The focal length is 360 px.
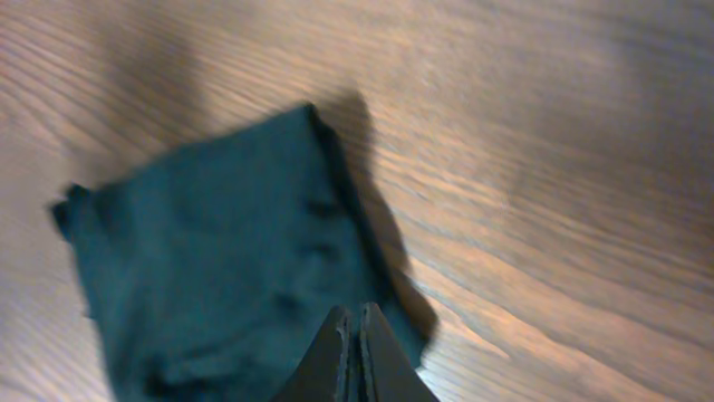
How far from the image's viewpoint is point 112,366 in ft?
0.85

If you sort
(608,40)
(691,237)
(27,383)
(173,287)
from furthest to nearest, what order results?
(27,383)
(173,287)
(608,40)
(691,237)

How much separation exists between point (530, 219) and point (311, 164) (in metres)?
0.14

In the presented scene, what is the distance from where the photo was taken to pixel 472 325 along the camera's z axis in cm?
21.3

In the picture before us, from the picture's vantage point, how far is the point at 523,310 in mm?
208

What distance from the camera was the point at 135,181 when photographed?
0.27m

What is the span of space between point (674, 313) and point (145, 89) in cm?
38.4

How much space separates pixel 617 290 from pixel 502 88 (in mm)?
134

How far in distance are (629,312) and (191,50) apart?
0.34 meters

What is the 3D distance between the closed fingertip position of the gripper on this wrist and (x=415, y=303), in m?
0.14

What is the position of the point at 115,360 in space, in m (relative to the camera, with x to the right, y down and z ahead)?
(-0.172, 0.116, 0.258)

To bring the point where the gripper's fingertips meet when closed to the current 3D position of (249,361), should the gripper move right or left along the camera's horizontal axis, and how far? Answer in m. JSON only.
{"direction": "left", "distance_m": 0.069}

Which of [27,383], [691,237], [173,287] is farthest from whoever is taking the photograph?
[27,383]

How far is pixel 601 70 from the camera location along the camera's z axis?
214 mm

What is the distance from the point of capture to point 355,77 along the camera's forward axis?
25.0 cm

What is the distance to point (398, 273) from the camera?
0.23 m

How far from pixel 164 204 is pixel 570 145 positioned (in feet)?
0.88

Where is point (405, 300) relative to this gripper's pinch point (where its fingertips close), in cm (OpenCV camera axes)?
(3.2, 2.8, 12.9)

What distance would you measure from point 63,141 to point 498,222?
0.35m

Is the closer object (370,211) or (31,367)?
(370,211)

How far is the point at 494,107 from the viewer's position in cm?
22.6

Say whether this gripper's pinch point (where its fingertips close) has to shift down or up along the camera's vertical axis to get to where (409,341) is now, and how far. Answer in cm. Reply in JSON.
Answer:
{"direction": "down", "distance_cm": 4.9}

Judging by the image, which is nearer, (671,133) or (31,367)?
(671,133)

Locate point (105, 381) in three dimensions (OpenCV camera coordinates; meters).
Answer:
(-0.183, 0.134, 0.265)

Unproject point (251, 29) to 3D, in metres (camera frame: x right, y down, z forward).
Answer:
(-0.078, -0.130, 0.275)

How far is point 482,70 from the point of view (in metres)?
0.23

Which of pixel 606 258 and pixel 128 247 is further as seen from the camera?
pixel 128 247
